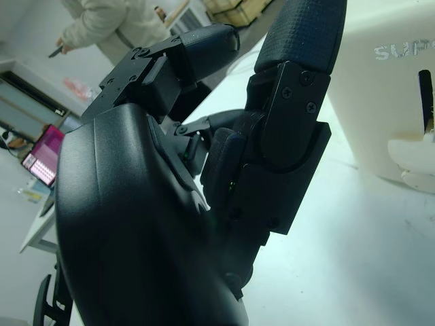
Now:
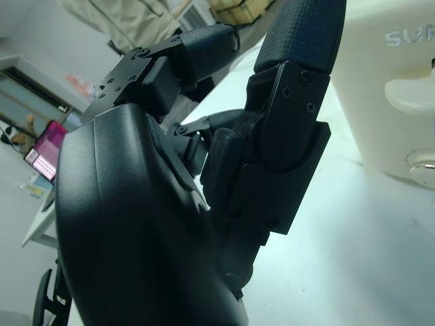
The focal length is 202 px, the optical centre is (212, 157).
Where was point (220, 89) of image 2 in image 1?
[218, 92]
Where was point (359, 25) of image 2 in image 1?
[349, 40]
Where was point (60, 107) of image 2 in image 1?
[57, 111]
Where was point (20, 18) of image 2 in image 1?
[17, 23]
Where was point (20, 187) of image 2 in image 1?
[18, 192]
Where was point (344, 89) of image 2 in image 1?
[338, 97]
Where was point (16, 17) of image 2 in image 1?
[12, 21]
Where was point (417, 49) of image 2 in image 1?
[405, 63]
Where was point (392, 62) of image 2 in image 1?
[381, 74]
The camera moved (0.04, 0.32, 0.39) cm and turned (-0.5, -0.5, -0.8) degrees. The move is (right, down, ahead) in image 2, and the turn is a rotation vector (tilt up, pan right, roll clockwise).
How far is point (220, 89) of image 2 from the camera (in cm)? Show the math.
Same point in image 1: (218, 92)
Lens distortion: small
Corrected for the turn = (218, 92) rotated by (0.5, 0.5, 0.8) degrees = (221, 90)
Shift in x = 221 - 220 = 1 px, too small to triangulate
Depth ~ 47.4 cm
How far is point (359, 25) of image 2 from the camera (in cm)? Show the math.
Same point in image 1: (349, 40)
Lens distortion: small
Corrected for the turn = (349, 40) rotated by (0.5, 0.5, 0.8) degrees = (354, 39)
Shift in y = 39 - 25 = 14 px
Pixels from centre = 39 - 157 = -118 px
Depth = (focal length * move down - pixels from centre * move ahead) / shift = (202 * 0.32 - (-118) * 0.39) / 14 = (64.64 - (-46.02)) / 14 = 110.66 / 14 = 7.9 cm
